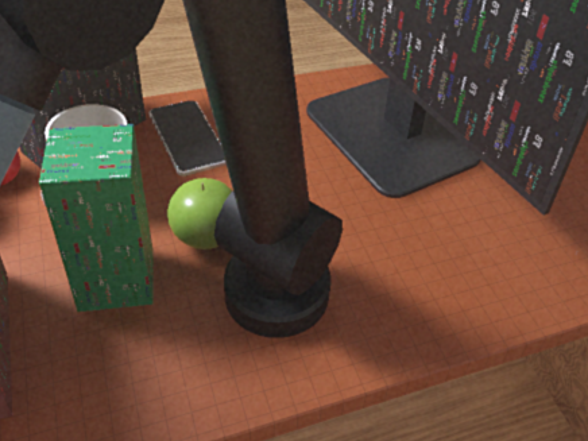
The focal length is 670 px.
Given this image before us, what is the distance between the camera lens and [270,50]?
43.7 centimetres

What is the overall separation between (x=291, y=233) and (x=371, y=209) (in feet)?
0.786

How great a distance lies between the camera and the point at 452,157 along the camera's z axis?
0.892 meters

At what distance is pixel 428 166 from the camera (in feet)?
2.878

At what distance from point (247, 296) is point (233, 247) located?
0.225 ft

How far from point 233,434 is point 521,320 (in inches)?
12.84

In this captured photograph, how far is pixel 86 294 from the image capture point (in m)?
0.699

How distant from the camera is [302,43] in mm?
2440

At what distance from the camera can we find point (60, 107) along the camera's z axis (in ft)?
2.663

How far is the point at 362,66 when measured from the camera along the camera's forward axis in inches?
41.24

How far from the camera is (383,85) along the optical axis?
99.8 cm

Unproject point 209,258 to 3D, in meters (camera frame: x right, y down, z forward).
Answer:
(-0.094, 0.042, 0.773)

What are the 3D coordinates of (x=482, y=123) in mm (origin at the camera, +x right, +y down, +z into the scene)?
(214, -110, 748)

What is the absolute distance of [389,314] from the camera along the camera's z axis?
2.387ft

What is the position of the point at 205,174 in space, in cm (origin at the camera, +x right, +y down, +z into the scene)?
(-11.2, -5.9, 86.5)
